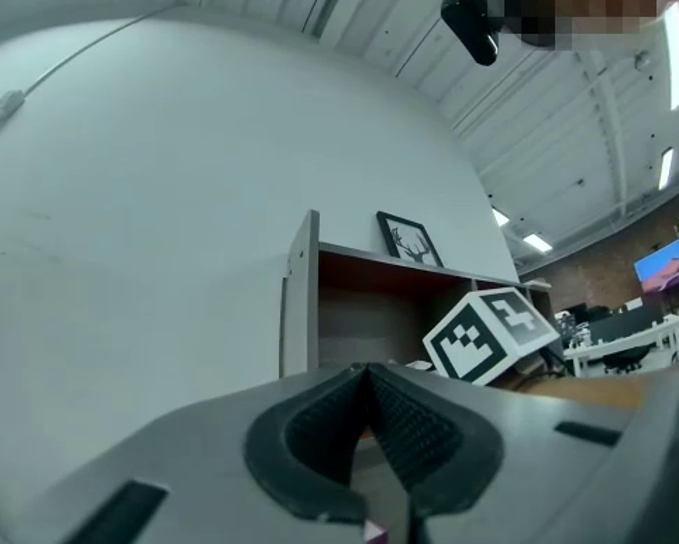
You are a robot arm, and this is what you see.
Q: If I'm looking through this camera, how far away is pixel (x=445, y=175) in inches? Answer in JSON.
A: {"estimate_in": 31}
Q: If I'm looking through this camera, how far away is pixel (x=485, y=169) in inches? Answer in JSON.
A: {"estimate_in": 74}
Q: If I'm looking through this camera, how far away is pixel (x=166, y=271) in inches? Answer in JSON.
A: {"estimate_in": 11}
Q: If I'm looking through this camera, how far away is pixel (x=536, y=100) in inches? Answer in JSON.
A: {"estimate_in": 42}
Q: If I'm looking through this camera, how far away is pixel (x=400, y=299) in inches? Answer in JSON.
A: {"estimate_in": 17}
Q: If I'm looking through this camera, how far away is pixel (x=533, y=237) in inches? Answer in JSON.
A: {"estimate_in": 104}
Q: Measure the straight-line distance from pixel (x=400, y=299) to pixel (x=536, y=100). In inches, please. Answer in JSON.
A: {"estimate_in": 91}
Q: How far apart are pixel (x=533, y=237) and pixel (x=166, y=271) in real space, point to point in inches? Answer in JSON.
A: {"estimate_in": 165}
